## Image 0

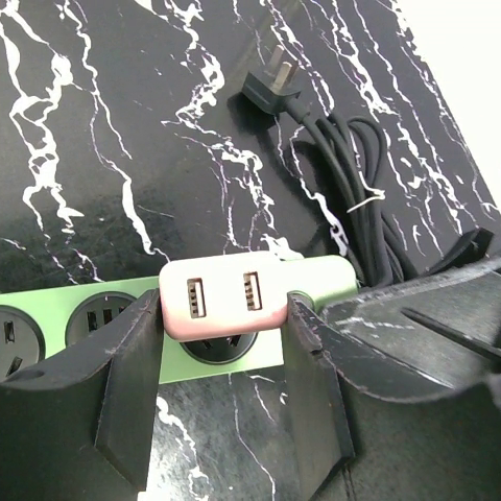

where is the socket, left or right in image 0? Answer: Left
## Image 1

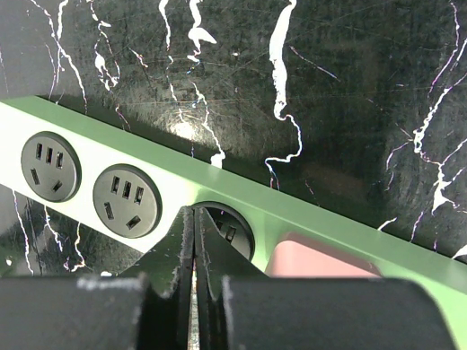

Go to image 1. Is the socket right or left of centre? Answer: Left
